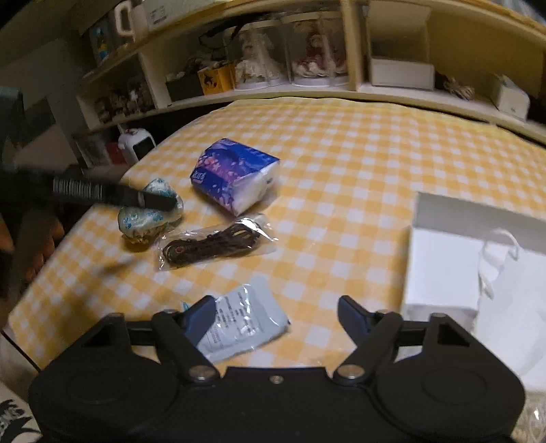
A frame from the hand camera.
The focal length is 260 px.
> Depth to the spot at pixel <235, 197>, please. (Unit: centimetres) Just the number.
30.2
> From this vantage point, how far off is the spot at pixel <291, 339>? (Unit: centimetres) Just the number.
21.4
> Of the two, the spot at pixel <422, 334> and the spot at pixel <110, 143>, which is closest to the camera?
spot at pixel <422, 334>
